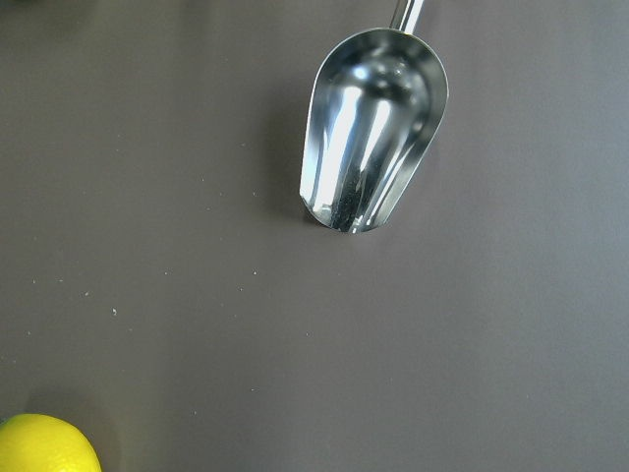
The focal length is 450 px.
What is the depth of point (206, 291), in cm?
35.2
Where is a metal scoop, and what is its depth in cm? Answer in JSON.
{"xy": [378, 98], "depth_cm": 34.8}
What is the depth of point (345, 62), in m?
0.34
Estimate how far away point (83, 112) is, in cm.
38.3
